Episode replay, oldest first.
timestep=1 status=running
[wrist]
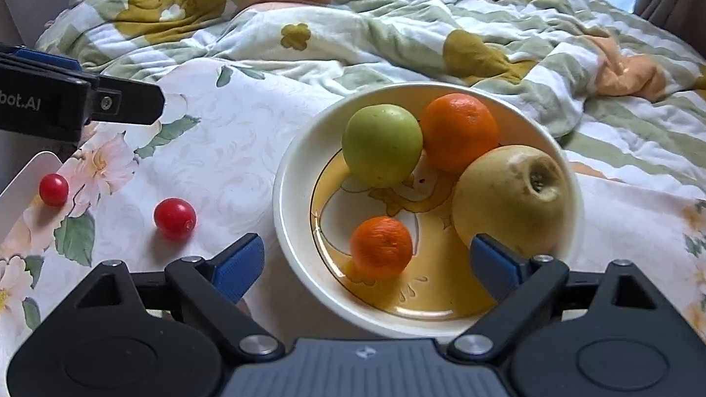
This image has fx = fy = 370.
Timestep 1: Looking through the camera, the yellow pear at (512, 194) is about 18.0 centimeters away.
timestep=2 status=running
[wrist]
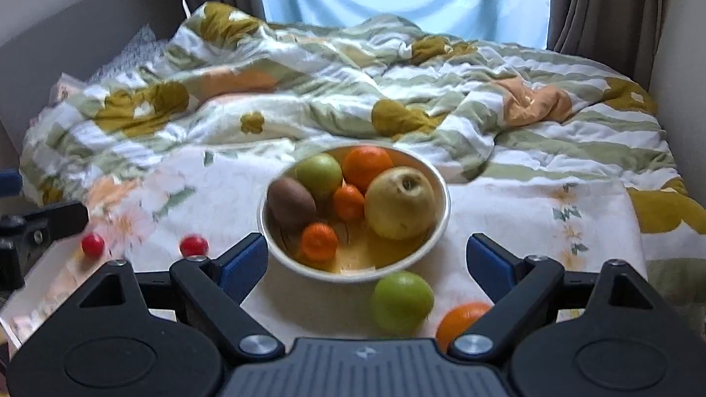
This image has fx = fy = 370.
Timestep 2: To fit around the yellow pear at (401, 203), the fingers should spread 6.9 centimeters.
